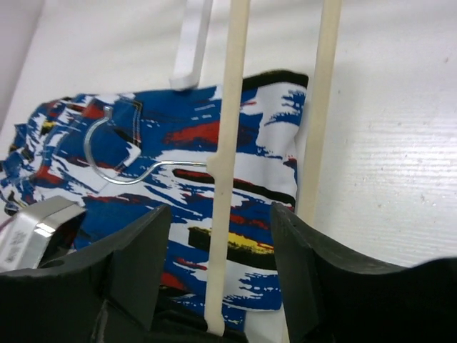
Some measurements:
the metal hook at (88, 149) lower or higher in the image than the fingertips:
higher
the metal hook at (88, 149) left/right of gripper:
left
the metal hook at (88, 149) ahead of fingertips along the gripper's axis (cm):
19.7
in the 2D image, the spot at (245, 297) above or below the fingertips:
below
